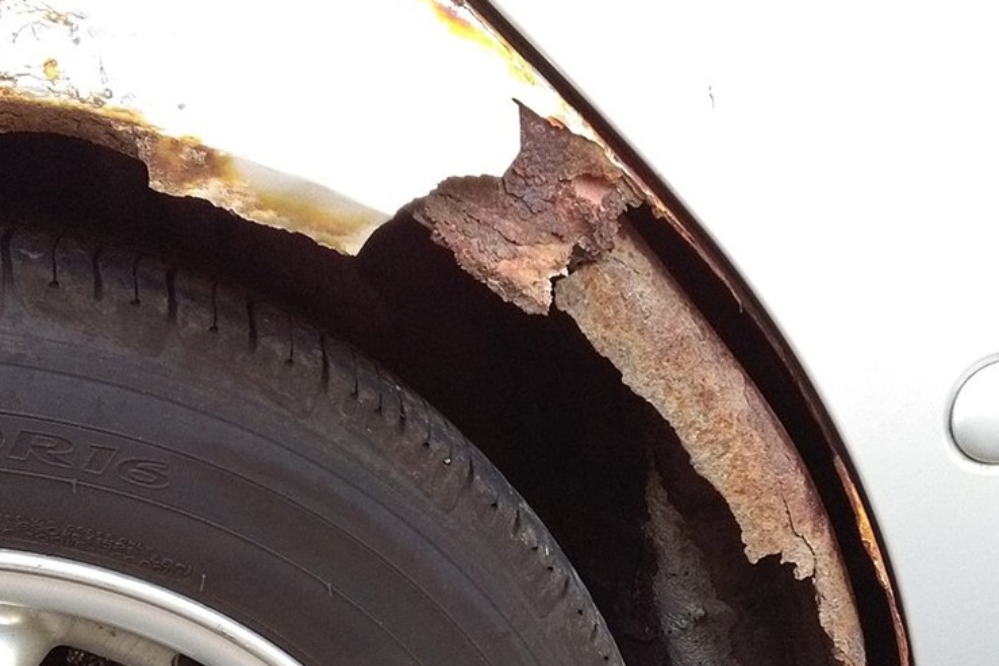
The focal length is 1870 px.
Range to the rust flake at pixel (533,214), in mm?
I'd say 692 millimeters.

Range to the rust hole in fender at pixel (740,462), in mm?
I'd say 758 millimeters.

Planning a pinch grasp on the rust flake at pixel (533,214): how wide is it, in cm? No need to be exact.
Close to 7 centimeters.

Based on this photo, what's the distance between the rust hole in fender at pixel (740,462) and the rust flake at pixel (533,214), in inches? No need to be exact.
About 6 inches.

